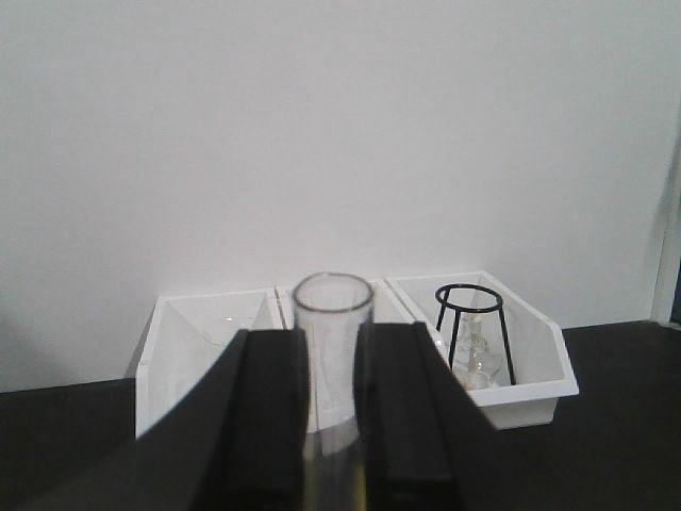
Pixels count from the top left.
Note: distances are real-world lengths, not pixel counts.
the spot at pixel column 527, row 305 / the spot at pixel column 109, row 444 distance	0.527 metres.
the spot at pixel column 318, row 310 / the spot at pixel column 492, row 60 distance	0.680 metres.
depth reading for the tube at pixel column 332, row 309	0.113 metres.
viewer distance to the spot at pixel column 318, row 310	0.113 metres.
